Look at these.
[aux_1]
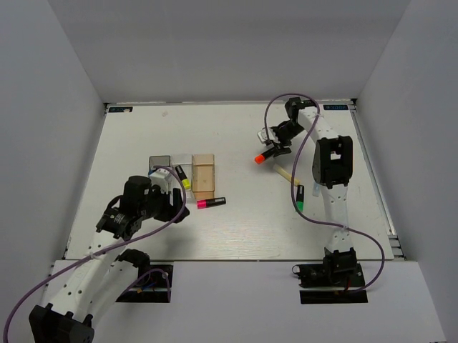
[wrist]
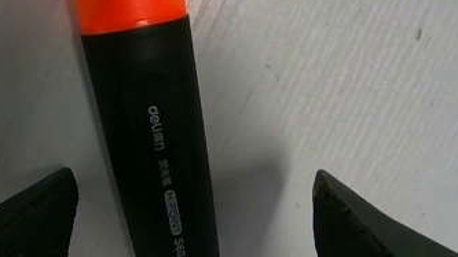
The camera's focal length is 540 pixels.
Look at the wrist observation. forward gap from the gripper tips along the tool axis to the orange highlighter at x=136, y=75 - 1 cm.
